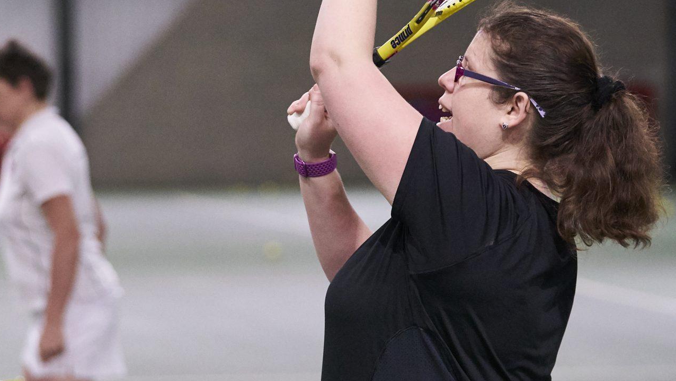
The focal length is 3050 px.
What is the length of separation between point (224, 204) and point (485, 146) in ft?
148

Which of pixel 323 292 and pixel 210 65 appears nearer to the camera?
pixel 323 292

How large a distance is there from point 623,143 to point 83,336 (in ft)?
18.1

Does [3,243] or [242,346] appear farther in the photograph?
[242,346]

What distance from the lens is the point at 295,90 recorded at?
5972cm

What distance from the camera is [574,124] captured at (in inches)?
166

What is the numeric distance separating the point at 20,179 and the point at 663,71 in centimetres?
5167

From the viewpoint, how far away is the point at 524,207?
408 cm

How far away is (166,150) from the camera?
5996cm

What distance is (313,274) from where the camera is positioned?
28.7m

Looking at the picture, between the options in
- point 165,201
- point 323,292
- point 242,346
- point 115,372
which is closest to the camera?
point 115,372

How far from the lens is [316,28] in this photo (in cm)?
391

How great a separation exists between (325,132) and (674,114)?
56.5m

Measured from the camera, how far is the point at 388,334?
4.16 meters

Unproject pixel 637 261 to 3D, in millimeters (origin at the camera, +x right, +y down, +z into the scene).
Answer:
(2993, 710, 30713)

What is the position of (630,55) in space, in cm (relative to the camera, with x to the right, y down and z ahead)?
(576, -265, 6046)

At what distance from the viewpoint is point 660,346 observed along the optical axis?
783 inches

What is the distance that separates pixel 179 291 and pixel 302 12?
110ft

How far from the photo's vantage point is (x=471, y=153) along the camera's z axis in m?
3.97

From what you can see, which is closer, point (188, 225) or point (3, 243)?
point (3, 243)

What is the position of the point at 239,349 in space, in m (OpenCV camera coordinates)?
(-0.65, 1.05, 20.05)

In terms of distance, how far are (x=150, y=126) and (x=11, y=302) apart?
113 ft

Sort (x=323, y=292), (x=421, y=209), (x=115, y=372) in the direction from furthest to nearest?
1. (x=323, y=292)
2. (x=115, y=372)
3. (x=421, y=209)
